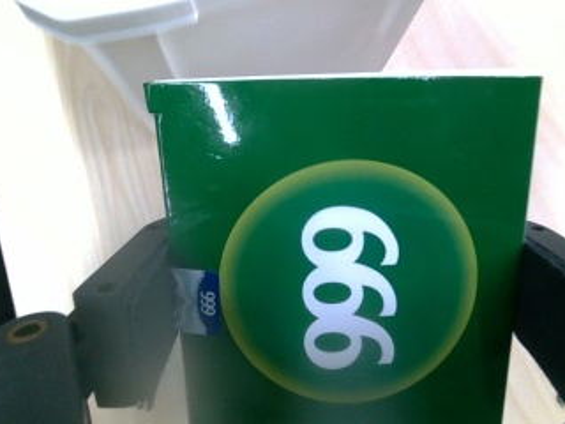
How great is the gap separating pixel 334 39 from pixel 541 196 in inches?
6.91

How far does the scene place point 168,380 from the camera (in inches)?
8.35

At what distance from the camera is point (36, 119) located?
0.245 m

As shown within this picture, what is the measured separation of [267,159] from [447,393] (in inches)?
2.52

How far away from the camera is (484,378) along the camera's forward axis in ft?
0.268

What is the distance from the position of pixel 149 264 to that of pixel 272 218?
0.026 metres

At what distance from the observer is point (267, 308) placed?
0.267 feet

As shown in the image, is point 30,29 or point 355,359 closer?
point 355,359

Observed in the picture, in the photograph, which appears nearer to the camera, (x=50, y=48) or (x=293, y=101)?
(x=293, y=101)

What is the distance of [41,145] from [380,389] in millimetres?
244

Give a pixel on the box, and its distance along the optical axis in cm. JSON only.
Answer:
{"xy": [346, 257], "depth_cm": 7.7}

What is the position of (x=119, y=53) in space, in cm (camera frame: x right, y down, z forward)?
(-6.2, -6.0, 15.0)

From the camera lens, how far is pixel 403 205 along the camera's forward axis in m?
0.074

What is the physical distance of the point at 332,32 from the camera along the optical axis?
18.0 cm

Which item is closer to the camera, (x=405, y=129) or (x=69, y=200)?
(x=405, y=129)

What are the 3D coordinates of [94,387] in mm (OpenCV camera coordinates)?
(-33, 31, 70)

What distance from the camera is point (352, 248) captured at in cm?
7.7

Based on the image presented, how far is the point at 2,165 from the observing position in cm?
23.8
